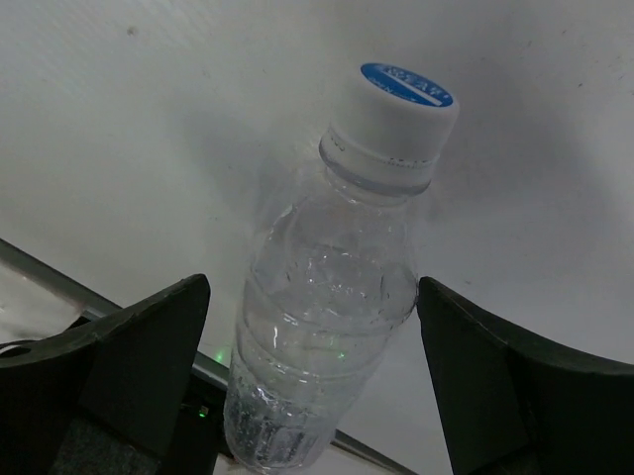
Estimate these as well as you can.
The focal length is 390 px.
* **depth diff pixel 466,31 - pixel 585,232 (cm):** -4.6
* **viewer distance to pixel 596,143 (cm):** 13.6
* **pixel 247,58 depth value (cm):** 12.6
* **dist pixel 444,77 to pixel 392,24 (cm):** 2.4
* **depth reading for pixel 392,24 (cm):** 11.6
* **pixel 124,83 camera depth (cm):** 13.4
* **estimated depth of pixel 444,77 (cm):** 12.5
